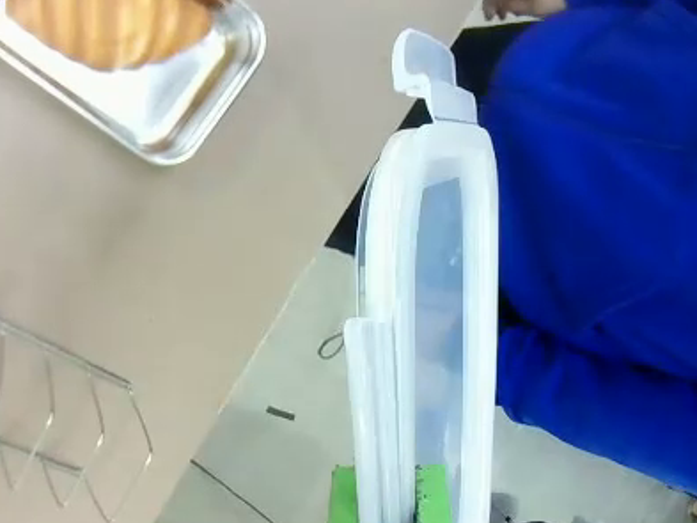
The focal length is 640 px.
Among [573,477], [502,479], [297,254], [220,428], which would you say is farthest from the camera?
[573,477]

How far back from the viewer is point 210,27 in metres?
0.444

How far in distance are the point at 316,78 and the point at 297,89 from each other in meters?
0.020

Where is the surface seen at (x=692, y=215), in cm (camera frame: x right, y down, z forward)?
(23.6, -3.5, 39.8)

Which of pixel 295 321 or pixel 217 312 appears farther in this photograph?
pixel 295 321

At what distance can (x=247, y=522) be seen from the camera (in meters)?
1.629

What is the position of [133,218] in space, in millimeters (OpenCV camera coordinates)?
(-160, -33, 460)

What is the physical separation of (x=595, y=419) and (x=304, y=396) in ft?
4.090

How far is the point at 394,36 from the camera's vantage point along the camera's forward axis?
54.1 cm

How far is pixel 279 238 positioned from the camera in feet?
1.732

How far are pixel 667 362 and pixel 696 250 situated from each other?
3.33 inches

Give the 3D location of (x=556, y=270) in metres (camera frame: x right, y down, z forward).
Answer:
(0.162, 0.005, 0.485)

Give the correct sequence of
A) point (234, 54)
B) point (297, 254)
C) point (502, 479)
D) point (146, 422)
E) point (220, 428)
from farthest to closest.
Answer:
point (502, 479) → point (220, 428) → point (297, 254) → point (146, 422) → point (234, 54)

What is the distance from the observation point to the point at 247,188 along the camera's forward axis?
1.653 ft

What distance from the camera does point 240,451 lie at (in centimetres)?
157.4

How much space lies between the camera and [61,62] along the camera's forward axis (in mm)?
405

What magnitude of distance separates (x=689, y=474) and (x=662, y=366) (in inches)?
3.21

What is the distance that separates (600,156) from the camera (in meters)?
0.462

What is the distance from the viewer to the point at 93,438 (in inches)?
18.65

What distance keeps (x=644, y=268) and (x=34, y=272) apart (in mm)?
436

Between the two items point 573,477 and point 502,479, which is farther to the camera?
point 573,477

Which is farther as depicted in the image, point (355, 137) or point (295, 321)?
point (295, 321)

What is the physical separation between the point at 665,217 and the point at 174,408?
0.409 meters
